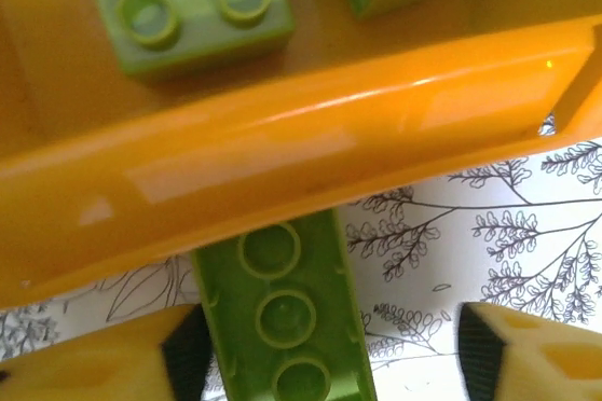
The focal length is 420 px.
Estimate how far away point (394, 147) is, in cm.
6.5
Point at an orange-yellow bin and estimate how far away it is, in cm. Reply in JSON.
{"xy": [109, 173], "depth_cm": 5.2}
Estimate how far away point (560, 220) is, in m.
0.11
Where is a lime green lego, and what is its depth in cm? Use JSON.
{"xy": [279, 305], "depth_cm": 9.2}
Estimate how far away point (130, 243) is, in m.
0.06
